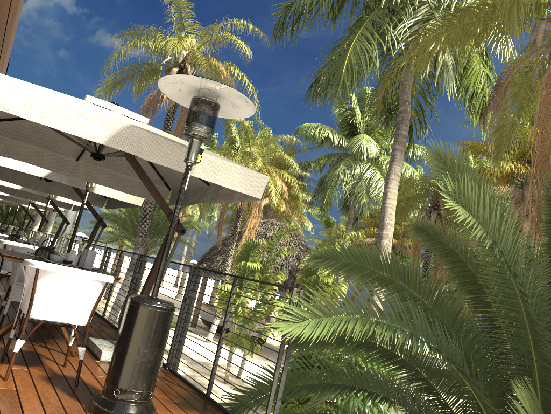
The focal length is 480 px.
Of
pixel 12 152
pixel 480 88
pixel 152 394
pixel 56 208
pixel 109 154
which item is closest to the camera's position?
pixel 152 394

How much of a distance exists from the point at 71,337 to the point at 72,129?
5.41 feet

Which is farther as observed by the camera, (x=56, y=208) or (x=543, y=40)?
(x=56, y=208)

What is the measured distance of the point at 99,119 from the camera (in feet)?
11.1

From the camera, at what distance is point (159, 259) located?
15.7ft

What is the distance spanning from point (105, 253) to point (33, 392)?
4.75 meters

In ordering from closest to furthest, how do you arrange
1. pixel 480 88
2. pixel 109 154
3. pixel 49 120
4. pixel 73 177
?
pixel 49 120 < pixel 109 154 < pixel 73 177 < pixel 480 88

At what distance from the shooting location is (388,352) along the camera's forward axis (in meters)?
4.69

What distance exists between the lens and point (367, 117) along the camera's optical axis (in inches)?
1167

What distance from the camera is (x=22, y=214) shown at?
30.6 meters

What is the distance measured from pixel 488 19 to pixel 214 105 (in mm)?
5146

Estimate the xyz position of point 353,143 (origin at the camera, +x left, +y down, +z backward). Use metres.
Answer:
(-4.22, -2.94, -25.89)

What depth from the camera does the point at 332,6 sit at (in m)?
13.6

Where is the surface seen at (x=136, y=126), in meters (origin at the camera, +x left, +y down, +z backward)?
(1.03, -0.53, -3.55)

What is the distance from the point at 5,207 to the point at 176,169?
31594 millimetres

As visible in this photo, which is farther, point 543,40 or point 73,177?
point 543,40

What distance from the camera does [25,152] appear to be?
5256 mm

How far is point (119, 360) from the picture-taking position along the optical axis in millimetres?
2893

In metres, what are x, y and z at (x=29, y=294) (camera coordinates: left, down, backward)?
(1.68, 0.66, -3.27)

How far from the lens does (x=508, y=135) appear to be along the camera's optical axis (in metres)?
9.14

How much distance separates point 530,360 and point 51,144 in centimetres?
521

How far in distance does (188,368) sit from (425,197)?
11260 millimetres
